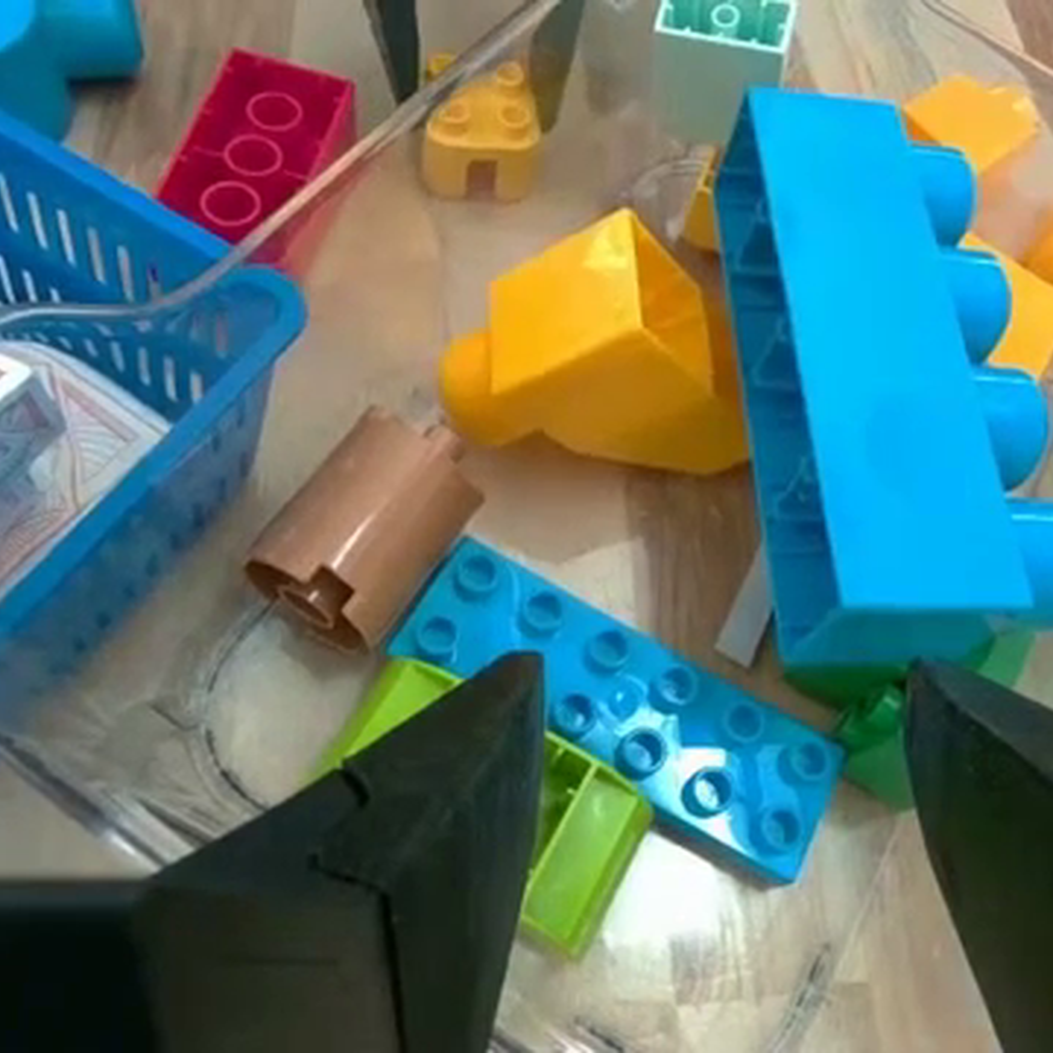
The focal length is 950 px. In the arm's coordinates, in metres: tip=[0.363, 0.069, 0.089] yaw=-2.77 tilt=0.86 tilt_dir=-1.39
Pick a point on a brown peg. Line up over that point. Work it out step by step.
Brown peg: pixel (352, 527)
Going straight down, the gripper lands at: (603, 823)
Offset right in the picture ≈ -0.052 m
Offset up in the picture ≈ 0.051 m
Picture right, in the arm's axes = (cos(yaw), sin(yaw)) = (cos(-2.77), sin(-2.77)) = (-0.932, -0.363)
Picture up, in the arm's axes = (-sin(yaw), cos(yaw)) = (0.363, -0.932)
Move = offset right × picture right + offset up × picture up = -0.052 × (-0.932, -0.363) + 0.051 × (0.363, -0.932) = (0.067, -0.029) m
New position = tip + move = (0.363, 0.069) + (0.067, -0.029) = (0.430, 0.040) m
Distance to move = √(0.067² + (-0.029)²) = 0.073 m
Lined up to begin with (within 0.02 m)? 0.073 ≥ 0.02, so no
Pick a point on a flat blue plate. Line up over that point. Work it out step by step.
Flat blue plate: pixel (624, 697)
Going straight down, the gripper lands at: (603, 823)
Offset right in the picture ≈ 0.006 m
Offset up in the picture ≈ 0.028 m
Picture right, in the arm's axes = (cos(yaw), sin(yaw)) = (cos(-2.77), sin(-2.77)) = (-0.932, -0.363)
Picture up, in the arm's axes = (-sin(yaw), cos(yaw)) = (0.363, -0.932)
Move = offset right × picture right + offset up × picture up = 0.006 × (-0.932, -0.363) + 0.028 × (0.363, -0.932) = (0.005, -0.028) m
New position = tip + move = (0.363, 0.069) + (0.005, -0.028) = (0.368, 0.041) m
Distance to move = √(0.005² + (-0.028)²) = 0.028 m
Lined up to begin with (within 0.02 m)? 0.028 ≥ 0.02, so no
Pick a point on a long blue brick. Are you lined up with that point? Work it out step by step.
Long blue brick: pixel (873, 384)
Going straight down, the gripper lands at: (603, 823)
Offset right in the picture ≈ 0.044 m
Offset up in the picture ≈ 0.077 m
Picture right, in the arm's axes = (cos(yaw), sin(yaw)) = (cos(-2.77), sin(-2.77)) = (-0.932, -0.363)
Picture up, in the arm's axes = (-sin(yaw), cos(yaw)) = (0.363, -0.932)
Move = offset right × picture right + offset up × picture up = 0.044 × (-0.932, -0.363) + 0.077 × (0.363, -0.932) = (-0.013, -0.088) m
New position = tip + move = (0.363, 0.069) + (-0.013, -0.088) = (0.350, -0.019) m
Distance to move = √((-0.013)² + (-0.088)²) = 0.089 m
Lined up (within 0.02 m)? 0.089 ≥ 0.02, so no
